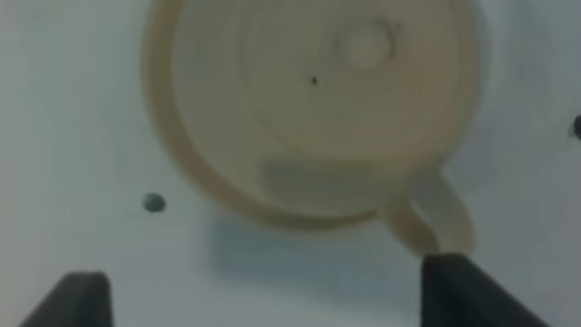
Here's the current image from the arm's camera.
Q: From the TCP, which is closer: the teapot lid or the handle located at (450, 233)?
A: Closest is the teapot lid.
